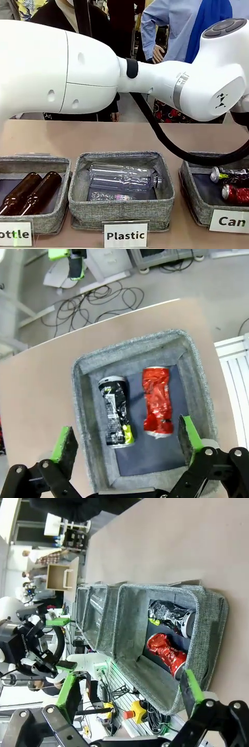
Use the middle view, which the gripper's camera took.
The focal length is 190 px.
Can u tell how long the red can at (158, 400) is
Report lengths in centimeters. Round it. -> 12 cm
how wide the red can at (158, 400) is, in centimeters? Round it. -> 4 cm
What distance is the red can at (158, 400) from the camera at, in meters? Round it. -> 0.33 m
